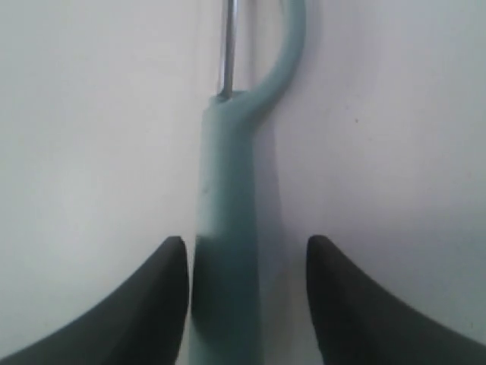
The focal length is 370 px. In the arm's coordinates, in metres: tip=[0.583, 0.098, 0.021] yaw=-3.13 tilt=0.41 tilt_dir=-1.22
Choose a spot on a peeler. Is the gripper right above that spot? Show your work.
Peeler: at (228, 190)
Spot straight below the gripper: (240, 266)
Gap right in the picture ≈ -0.005 m
Gap up in the picture ≈ 0.024 m
Picture right, in the arm's axes = (cos(yaw), sin(yaw)) = (cos(-3.13), sin(-3.13)) = (-1.000, -0.012)
Picture up, in the arm's axes = (-sin(yaw), cos(yaw)) = (0.012, -1.000)
Move = gap right × picture right + gap up × picture up = -0.005 × (-1.000, -0.012) + 0.024 × (0.012, -1.000) = (0.005, -0.024) m
New position = tip + move = (0.583, 0.098) + (0.005, -0.024) = (0.588, 0.074) m
Distance to move = √(0.005² + (-0.024)²) = 0.025 m
Lined up (within 0.02 m)? 0.025 ≥ 0.02, so no
